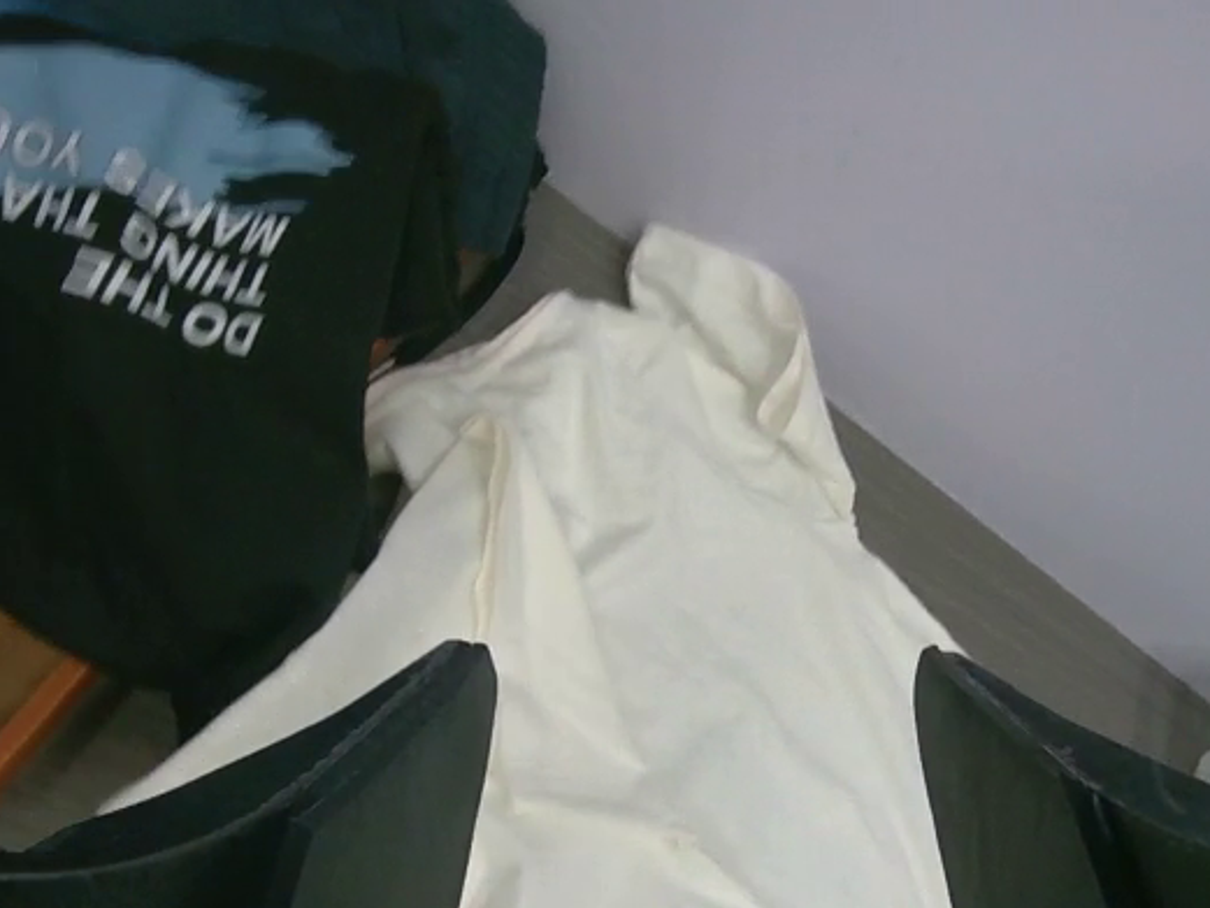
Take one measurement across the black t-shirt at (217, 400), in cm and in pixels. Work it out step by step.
Real size: about 22.1 cm
Edges: (217, 45), (217, 709)
Apparent size = 709 - 45 = 664 px
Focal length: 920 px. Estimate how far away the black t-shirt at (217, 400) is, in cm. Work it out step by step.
Distance from the camera = focal length * real size / apparent size = 920 * 22.1 / 664 = 30.6 cm
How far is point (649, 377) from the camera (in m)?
0.492
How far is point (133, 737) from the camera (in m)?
0.330
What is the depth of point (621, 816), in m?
0.426
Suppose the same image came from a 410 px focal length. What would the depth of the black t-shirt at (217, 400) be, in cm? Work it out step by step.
Distance from the camera = focal length * real size / apparent size = 410 * 22.1 / 664 = 13.6 cm
